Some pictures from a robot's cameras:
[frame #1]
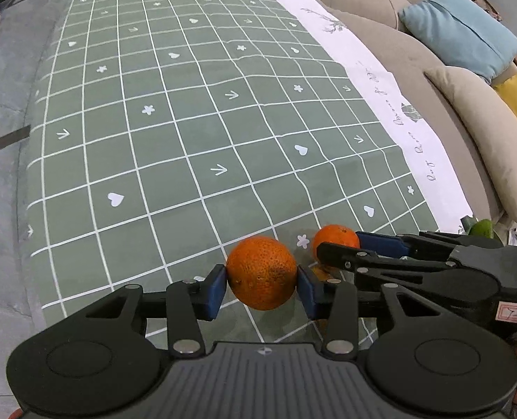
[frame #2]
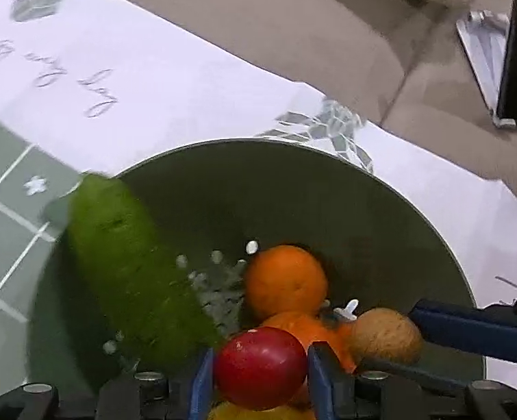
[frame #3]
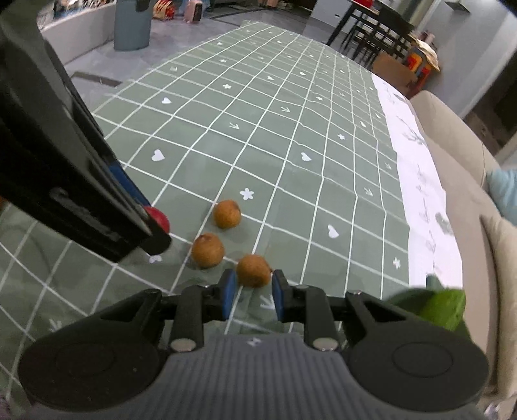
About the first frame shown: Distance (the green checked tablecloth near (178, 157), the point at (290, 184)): 113 mm.
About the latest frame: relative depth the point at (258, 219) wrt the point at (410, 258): -39 mm.
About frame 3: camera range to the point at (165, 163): 230 mm.
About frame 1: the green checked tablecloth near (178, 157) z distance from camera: 239 mm.
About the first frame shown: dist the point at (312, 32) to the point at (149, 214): 457 mm.
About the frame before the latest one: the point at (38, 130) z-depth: 326 mm.
